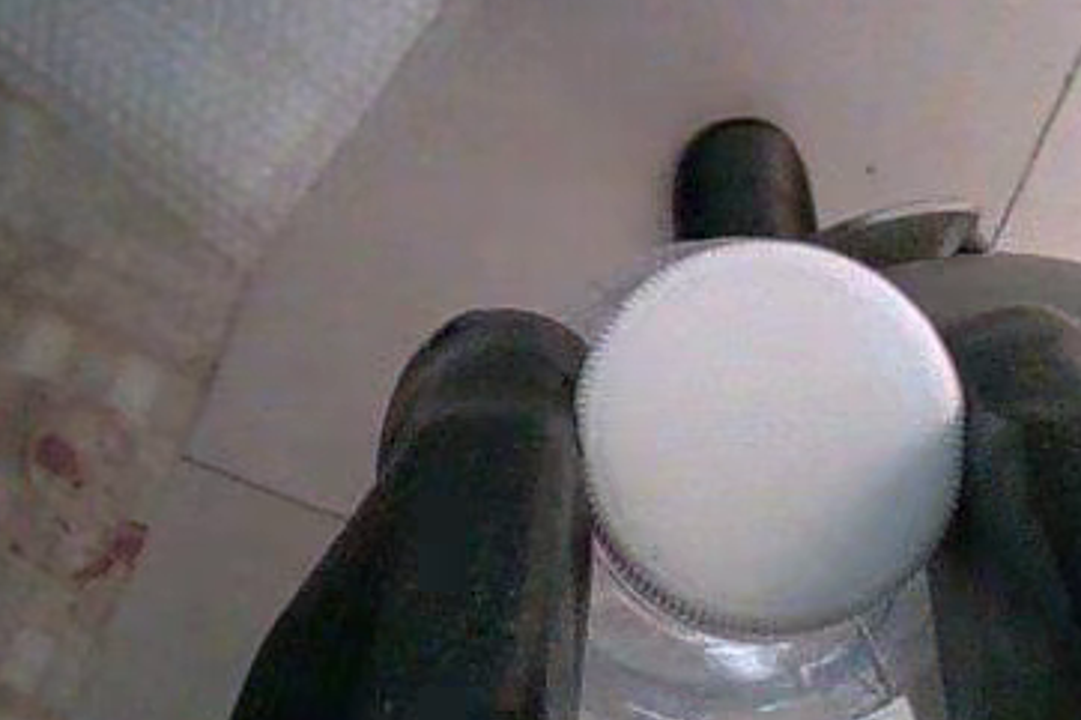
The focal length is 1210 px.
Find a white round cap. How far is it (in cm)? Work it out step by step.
Location: (765, 392)
Edge pixels: (770, 243), (770, 631)
Apparent size = 631 - 243 = 388 px
Actual size ≈ 2.7 cm
Depth = focal length · actual size / apparent size = 1210 · 2.7 / 388 = 8.4 cm
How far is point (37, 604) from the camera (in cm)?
64.3
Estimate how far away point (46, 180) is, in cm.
58.9
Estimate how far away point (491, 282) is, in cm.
61.2
